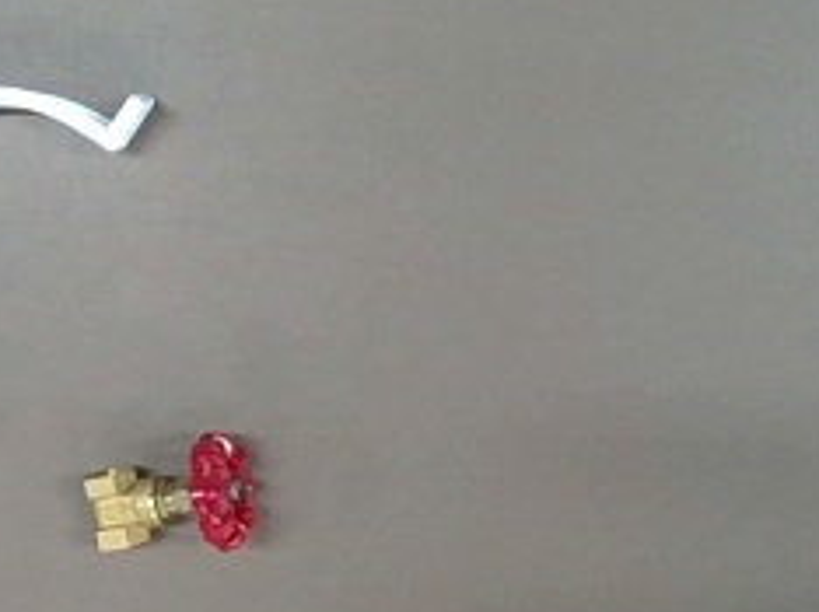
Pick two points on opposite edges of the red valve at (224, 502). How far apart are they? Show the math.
Real size ~ 5.0 cm
Opposite edges: (224, 435), (224, 550)
Apparent size = 550 - 435 = 115 px
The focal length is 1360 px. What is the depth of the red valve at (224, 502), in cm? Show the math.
Distance from the camera = focal length * real size / apparent size = 1360 * 5.0 / 115 = 59.1 cm
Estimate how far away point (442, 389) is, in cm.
61.1
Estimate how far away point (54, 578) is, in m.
0.633
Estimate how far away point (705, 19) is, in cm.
57.9
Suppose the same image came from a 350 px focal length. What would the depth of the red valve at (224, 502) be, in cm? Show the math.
Distance from the camera = focal length * real size / apparent size = 350 * 5.0 / 115 = 15.2 cm
